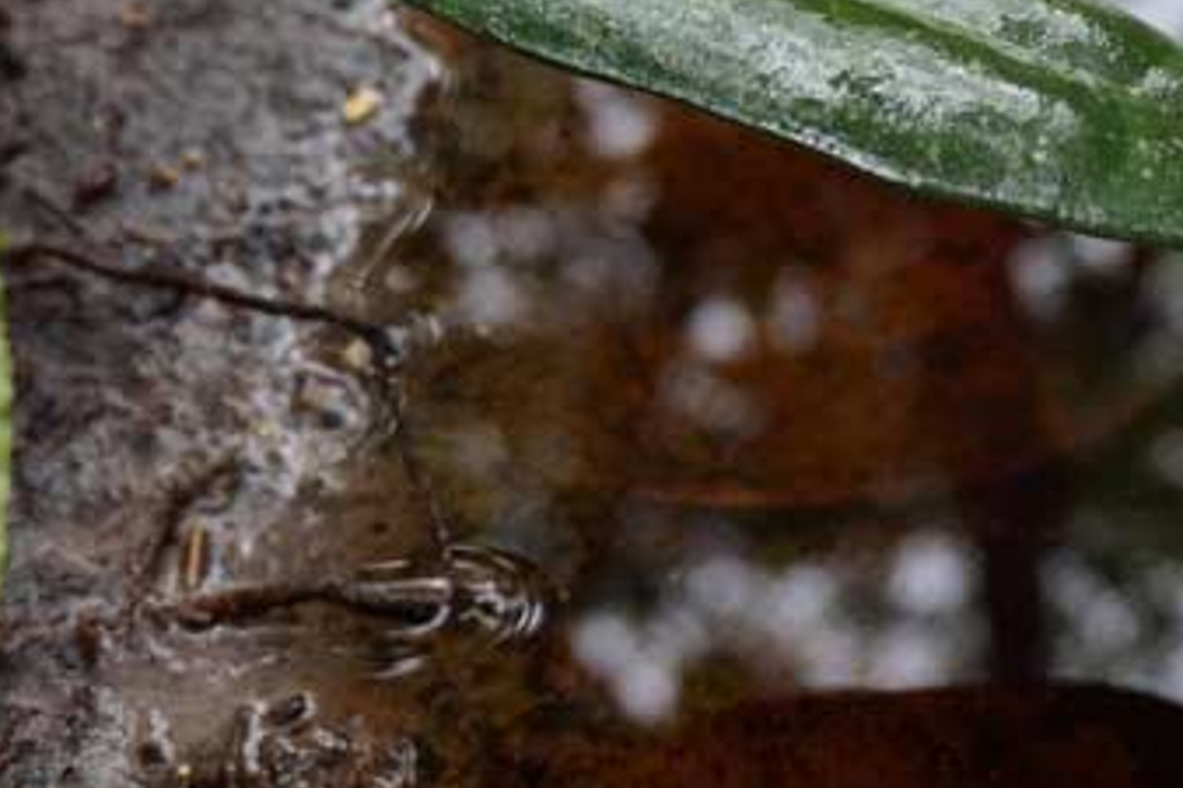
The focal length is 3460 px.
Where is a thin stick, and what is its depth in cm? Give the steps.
Position in the image: (278, 309)
Endpoints: (15, 243), (453, 537)
Apparent size = √((453 − 15)² + (537 − 243)²) = 528 px
True size ≈ 5.4 cm
Distance = focal length × true size ÷ apparent size = 3460 × 5.4 ÷ 528 = 35.4 cm
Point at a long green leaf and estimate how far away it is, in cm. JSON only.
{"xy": [806, 36], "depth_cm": 29.7}
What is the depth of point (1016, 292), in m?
0.363
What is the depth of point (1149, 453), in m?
0.351
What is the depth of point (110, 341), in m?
0.355
